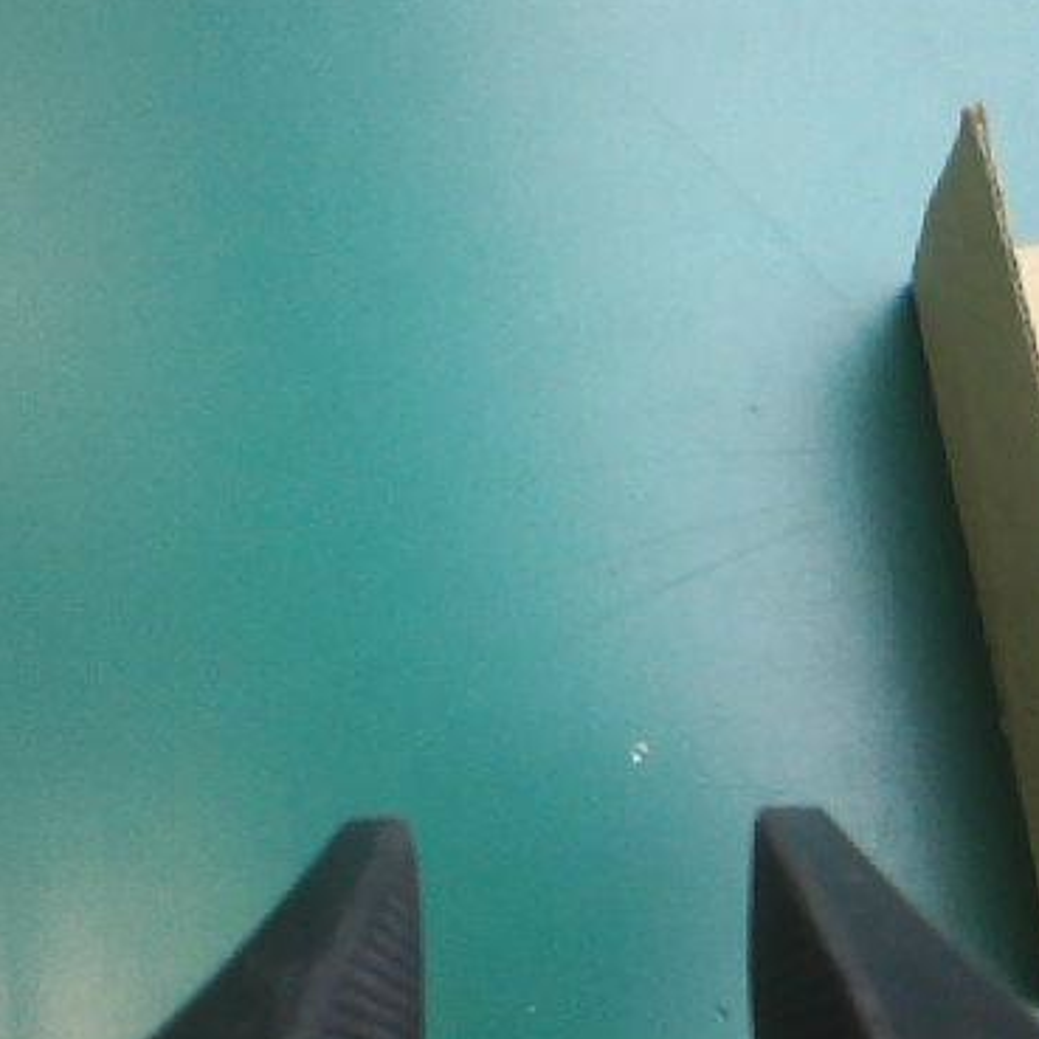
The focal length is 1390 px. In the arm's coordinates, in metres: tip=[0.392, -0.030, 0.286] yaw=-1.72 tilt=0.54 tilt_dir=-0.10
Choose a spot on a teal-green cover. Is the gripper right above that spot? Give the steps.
Teal-green cover: pixel (102, 364)
Where the gripper would land: (607, 836)
Offset right in the picture ≈ -0.125 m
Offset up in the picture ≈ 0.121 m
Picture right, in the arm's axes = (cos(yaw), sin(yaw)) = (cos(-1.72), sin(-1.72)) = (-0.149, -0.989)
Picture up, in the arm's axes = (-sin(yaw), cos(yaw)) = (0.989, -0.149)
Move = offset right × picture right + offset up × picture up = -0.125 × (-0.149, -0.989) + 0.121 × (0.989, -0.149) = (0.138, 0.106) m
New position = tip + move = (0.392, -0.030) + (0.138, 0.106) = (0.530, 0.076) m
Length of the move = √(0.138² + 0.106²) = 0.174 m
Lined up (within 0.02 m)? 0.174 ≥ 0.02, so no
